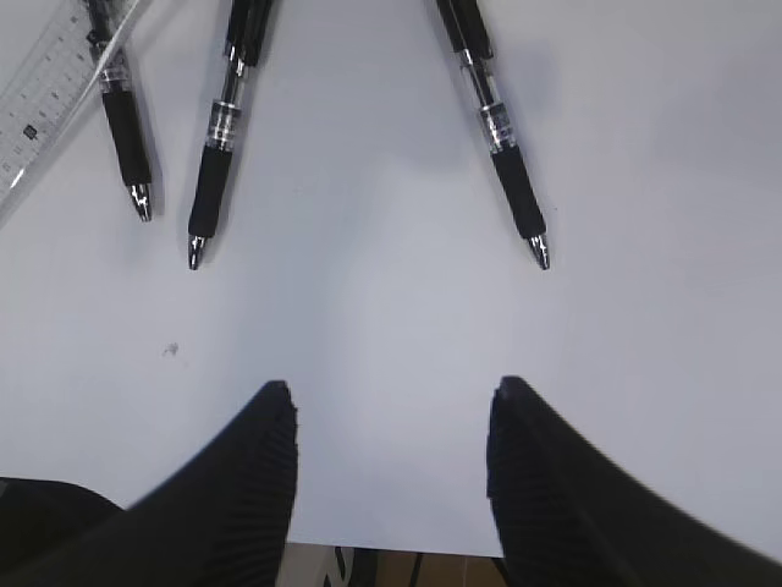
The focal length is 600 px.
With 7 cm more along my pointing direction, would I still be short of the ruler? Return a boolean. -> true
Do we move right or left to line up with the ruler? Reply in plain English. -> I'm going with left.
